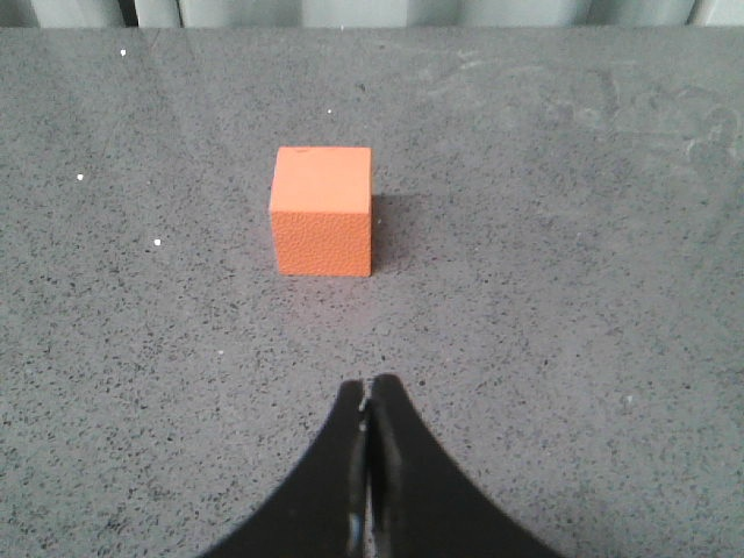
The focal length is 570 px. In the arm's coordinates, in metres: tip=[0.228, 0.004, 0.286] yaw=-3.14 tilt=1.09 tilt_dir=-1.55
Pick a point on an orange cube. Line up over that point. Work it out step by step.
Orange cube: at (321, 188)
Spot straight below the gripper: below the picture
Error right in the picture ≈ -0.036 m
Error up in the picture ≈ 0.207 m
Picture right, in the arm's axes = (cos(yaw), sin(yaw)) = (cos(-3.14), sin(-3.14)) = (-1.000, -0.002)
Picture up, in the arm's axes = (-sin(yaw), cos(yaw)) = (0.002, -1.000)
Move = error right * picture right + error up * picture up = -0.036 * (-1.000, -0.002) + 0.207 * (0.002, -1.000) = (0.036, -0.207) m
Goal = tip + move = (0.228, 0.004) + (0.036, -0.207) = (0.264, -0.203) m
Length of the move = sqrt(0.036^2 + (-0.207)^2) = 0.210 m
Already lined up (within 0.02 m)? 0.210 >= 0.02, so no
